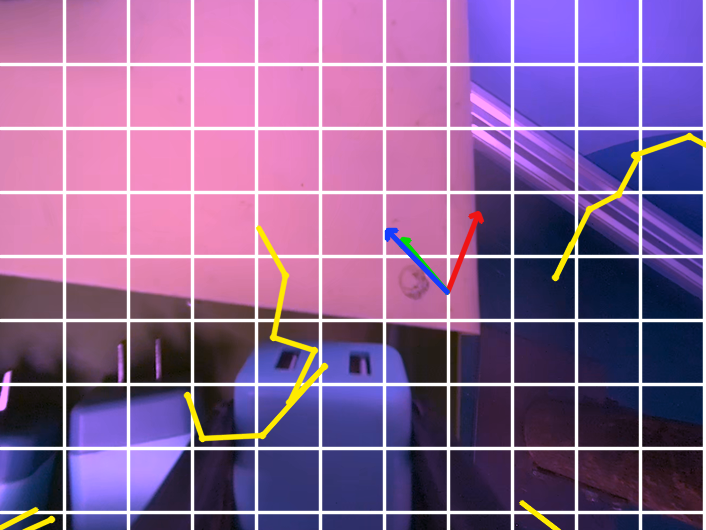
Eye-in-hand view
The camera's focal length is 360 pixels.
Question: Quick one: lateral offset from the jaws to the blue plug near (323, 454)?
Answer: 0.4 cm to the right

